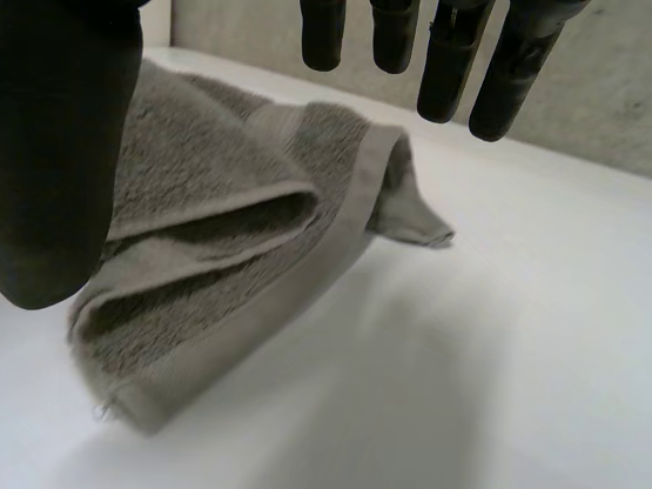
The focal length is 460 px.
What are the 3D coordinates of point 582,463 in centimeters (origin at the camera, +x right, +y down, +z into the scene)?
(10.7, 9.1, 20.0)

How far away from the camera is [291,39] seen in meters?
0.761

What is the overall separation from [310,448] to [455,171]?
1.102 ft

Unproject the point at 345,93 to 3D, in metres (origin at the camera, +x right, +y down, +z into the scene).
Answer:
(0.031, -0.240, 0.731)

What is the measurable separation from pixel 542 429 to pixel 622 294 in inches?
5.98

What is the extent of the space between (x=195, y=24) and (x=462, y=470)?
0.893 meters

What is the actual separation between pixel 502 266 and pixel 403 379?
13.3cm

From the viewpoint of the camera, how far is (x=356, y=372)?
0.721 ft

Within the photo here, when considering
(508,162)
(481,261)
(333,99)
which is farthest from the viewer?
(333,99)

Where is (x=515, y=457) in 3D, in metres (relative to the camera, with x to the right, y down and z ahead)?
(0.078, 0.088, 0.196)

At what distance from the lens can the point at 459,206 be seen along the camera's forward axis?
384 mm

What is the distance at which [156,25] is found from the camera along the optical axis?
2.759 ft

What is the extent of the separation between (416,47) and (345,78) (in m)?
0.124

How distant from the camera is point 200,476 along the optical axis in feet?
0.544

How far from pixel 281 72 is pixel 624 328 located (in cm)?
66.8

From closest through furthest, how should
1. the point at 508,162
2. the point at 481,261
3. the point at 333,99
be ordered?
the point at 481,261 → the point at 508,162 → the point at 333,99

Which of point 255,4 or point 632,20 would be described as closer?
point 632,20

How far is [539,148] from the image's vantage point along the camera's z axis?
60.7cm

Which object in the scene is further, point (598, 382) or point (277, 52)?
point (277, 52)

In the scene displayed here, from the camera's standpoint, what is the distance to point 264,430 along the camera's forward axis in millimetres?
186

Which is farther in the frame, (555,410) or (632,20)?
(632,20)

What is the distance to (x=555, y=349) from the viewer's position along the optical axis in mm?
255

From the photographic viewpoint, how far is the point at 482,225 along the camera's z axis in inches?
14.18
